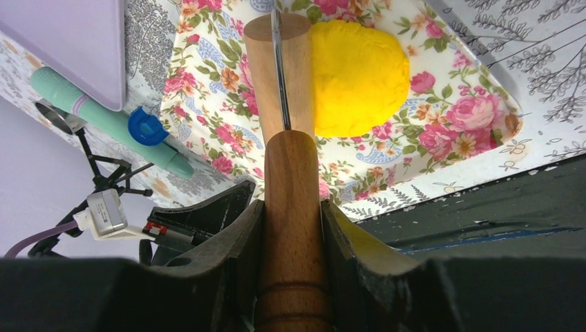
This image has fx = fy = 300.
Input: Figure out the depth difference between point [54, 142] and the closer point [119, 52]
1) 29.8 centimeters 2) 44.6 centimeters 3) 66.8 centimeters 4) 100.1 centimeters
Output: 2
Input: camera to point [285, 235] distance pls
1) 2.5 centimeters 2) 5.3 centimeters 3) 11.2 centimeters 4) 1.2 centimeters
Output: 3
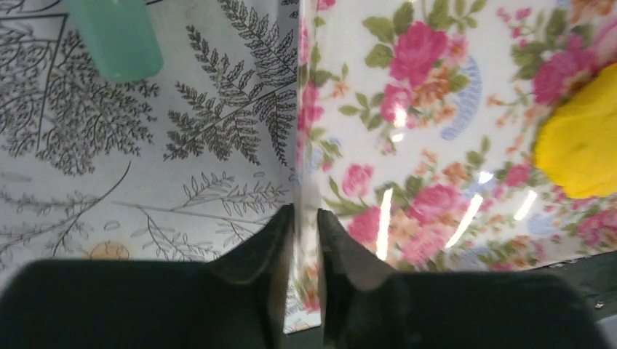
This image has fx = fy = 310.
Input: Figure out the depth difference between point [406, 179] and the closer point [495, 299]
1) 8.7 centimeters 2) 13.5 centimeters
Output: 2
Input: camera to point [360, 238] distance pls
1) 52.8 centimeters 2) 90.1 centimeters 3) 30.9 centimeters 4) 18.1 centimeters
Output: 4
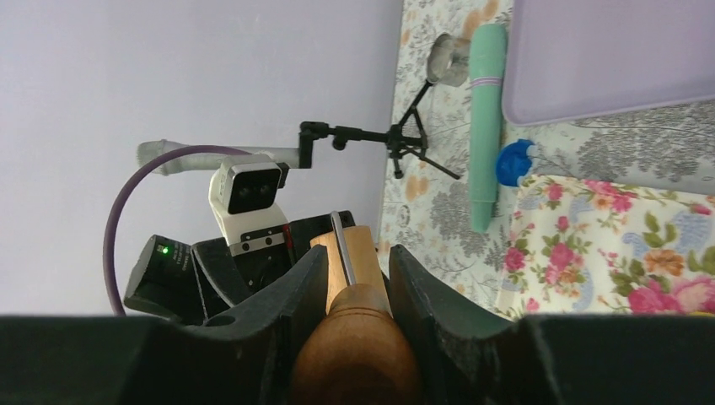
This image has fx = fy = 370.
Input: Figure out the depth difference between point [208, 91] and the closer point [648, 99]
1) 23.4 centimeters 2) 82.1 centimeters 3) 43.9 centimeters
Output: 3
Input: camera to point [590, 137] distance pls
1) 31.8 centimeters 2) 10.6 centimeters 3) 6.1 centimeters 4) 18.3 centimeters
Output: 1
